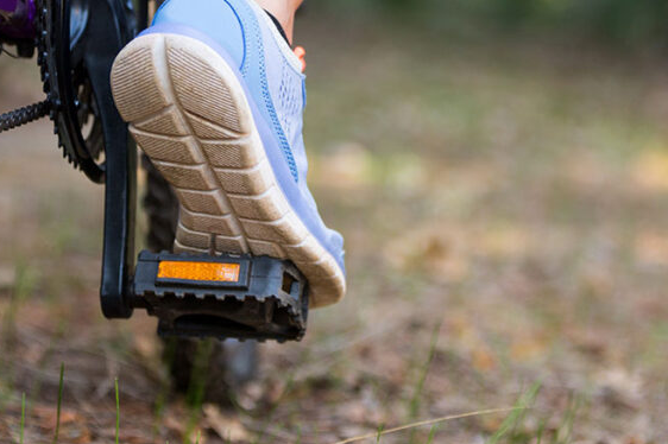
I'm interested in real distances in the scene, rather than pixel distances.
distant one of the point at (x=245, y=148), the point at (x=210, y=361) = The point at (x=210, y=361)
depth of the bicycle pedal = 99 cm
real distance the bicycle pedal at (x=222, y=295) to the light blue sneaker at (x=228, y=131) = 10 cm
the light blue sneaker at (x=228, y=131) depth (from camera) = 95 cm
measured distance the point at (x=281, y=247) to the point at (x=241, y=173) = 6 cm
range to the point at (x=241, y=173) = 96 cm
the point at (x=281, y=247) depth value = 100 cm
